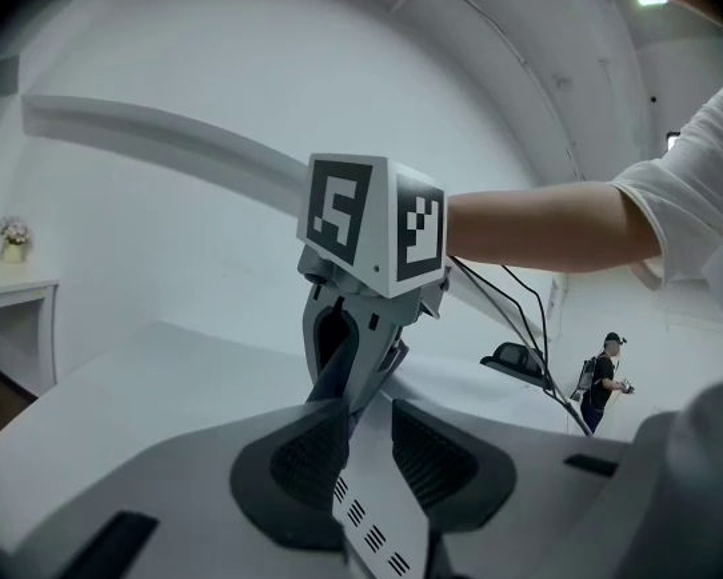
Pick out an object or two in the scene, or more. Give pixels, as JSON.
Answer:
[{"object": "vented panel", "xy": [379, 522]}]

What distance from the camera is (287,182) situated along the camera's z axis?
0.822 m

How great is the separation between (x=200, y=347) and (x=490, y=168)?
1979 millimetres

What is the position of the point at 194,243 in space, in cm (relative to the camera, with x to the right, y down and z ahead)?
(-65.7, -19.2, 66.8)

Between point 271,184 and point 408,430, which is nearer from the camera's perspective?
point 408,430

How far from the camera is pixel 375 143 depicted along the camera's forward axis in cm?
82.0

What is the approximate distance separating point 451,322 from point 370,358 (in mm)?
1340

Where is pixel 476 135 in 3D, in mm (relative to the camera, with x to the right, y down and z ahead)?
(819, -1148, 1166)

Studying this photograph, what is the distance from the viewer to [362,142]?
31.21 inches

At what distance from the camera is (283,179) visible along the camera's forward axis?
813mm

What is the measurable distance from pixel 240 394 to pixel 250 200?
0.727 metres

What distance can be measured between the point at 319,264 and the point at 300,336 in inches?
32.03

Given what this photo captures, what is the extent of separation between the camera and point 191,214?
0.655 m

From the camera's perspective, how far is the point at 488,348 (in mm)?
1585

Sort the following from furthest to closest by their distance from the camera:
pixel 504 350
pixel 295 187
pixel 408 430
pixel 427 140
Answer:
1. pixel 504 350
2. pixel 427 140
3. pixel 295 187
4. pixel 408 430

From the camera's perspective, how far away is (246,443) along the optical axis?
5.9 centimetres

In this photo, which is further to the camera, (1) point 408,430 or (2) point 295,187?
(2) point 295,187

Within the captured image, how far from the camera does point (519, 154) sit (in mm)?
1505
